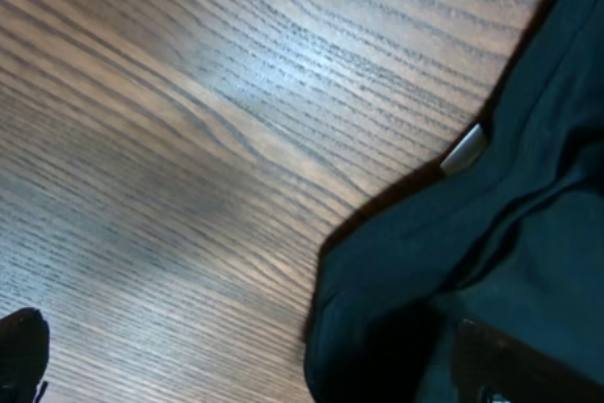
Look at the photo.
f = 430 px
[request] Do we move right or left to line up with the small white label? Tell me briefly.
[reply] Easy: right.
[request] Distance the end effector must still advance to draw even with the small white label in mm? Tell me briefly.
[reply] 118 mm.
